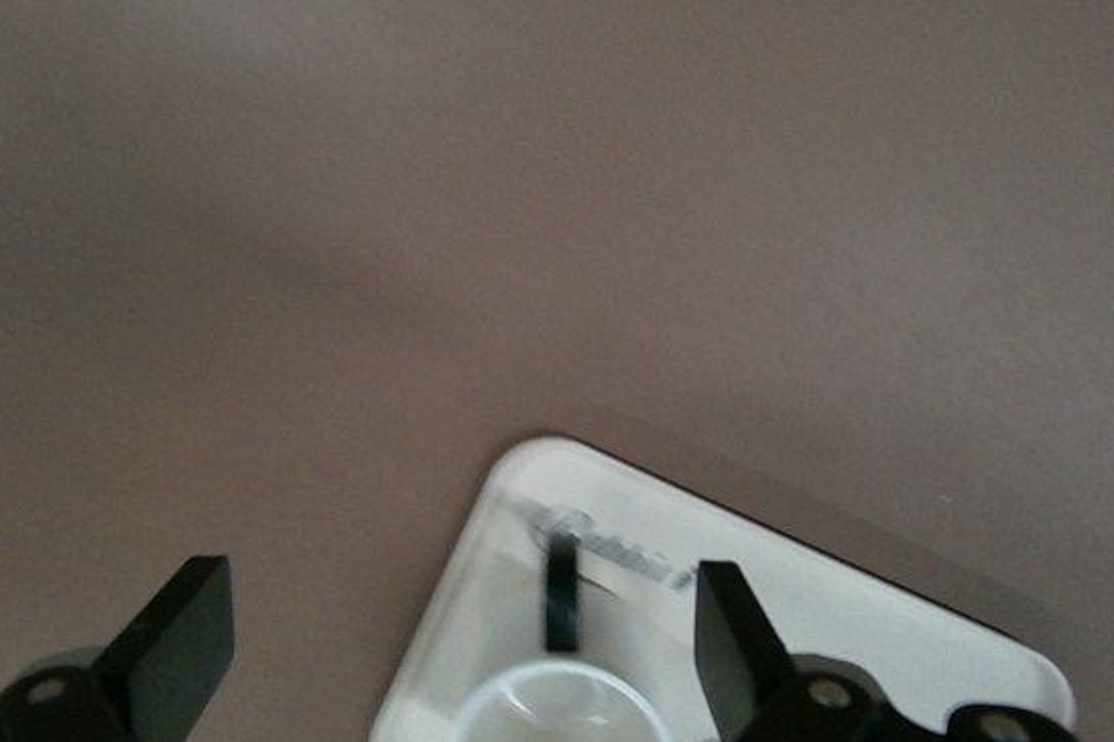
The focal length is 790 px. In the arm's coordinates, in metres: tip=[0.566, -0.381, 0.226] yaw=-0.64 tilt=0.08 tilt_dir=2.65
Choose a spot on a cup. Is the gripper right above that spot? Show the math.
Cup: at (558, 710)
Spot straight below the gripper: (529, 382)
Gap right in the image ~ 0.012 m
Gap up in the image ~ -0.174 m
Image right, in the arm's axes = (cos(yaw), sin(yaw)) = (cos(-0.64), sin(-0.64)) = (0.802, -0.597)
Image up, in the arm's axes = (-sin(yaw), cos(yaw)) = (0.597, 0.802)
Move = gap right * image right + gap up * image up = 0.012 * (0.802, -0.597) + (-0.174) * (0.597, 0.802) = (-0.094, -0.147) m
New position = tip + move = (0.566, -0.381) + (-0.094, -0.147) = (0.472, -0.528) m
Length of the move = sqrt((-0.094)**2 + (-0.147)**2) = 0.174 m
Lined up (within 0.02 m)? 0.174 >= 0.02, so no
